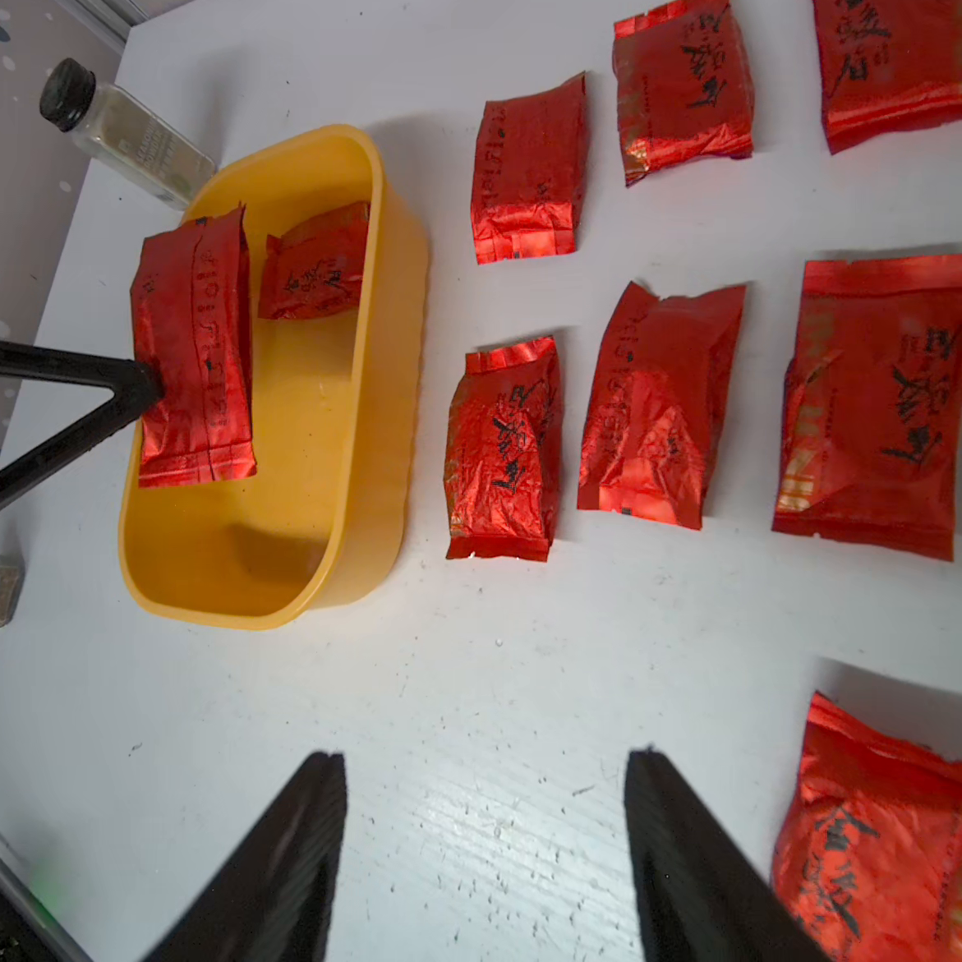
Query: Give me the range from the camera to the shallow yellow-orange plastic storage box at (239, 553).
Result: 13.7 inches
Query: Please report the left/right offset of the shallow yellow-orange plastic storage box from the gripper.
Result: left: 6.0 inches
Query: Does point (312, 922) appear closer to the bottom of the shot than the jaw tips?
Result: yes
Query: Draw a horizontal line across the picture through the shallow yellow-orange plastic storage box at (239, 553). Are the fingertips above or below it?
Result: below
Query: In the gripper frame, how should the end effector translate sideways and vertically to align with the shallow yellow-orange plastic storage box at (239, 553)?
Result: left: 6.0 inches, then down: 4.5 inches
